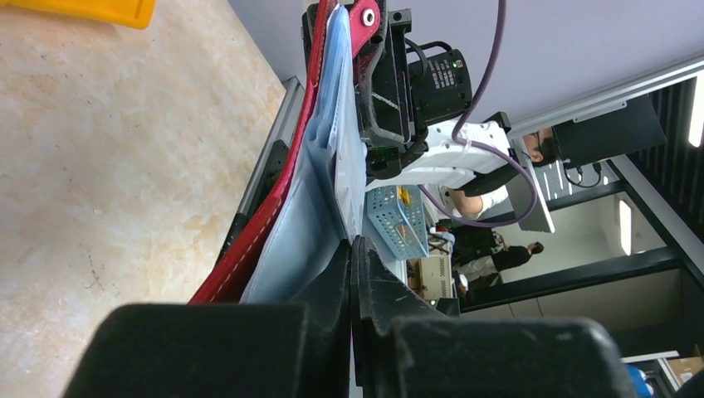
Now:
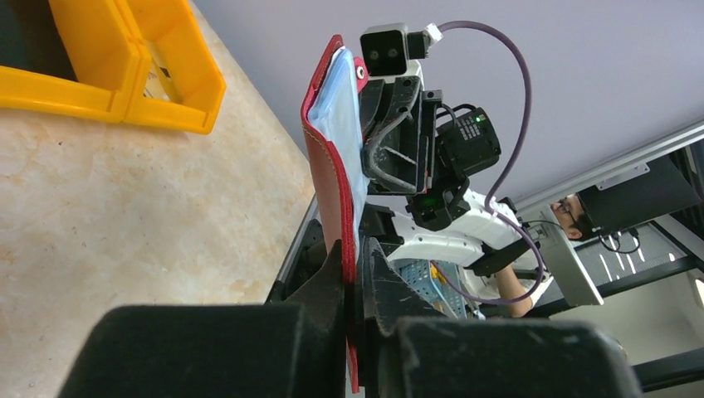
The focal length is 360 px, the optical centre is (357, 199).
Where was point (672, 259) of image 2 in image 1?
[606, 182]
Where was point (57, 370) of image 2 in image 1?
on the gripper
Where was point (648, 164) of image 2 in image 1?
[627, 101]
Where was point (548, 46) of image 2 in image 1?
out of view
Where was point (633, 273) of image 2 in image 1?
[570, 193]
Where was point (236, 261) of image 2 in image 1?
[189, 194]
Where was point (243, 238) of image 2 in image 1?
[197, 165]
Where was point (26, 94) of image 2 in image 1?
out of view
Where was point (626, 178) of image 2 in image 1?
[601, 113]
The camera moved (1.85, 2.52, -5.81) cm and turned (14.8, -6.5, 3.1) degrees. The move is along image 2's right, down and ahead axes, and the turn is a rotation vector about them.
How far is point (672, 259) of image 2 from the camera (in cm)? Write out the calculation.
In image 1: (606, 182)
Lens distortion: small
With the camera's turn undone = (606, 182) rotated by (-14.8, 6.5, -3.1) degrees = (678, 263)
Parallax in x = 678 - 672 = 6 px, too small to triangulate
Estimated depth ~ 376.7 cm
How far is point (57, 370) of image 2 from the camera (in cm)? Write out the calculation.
In image 1: it moves with the camera, so can't triangulate
Estimated depth ~ 3.1 cm
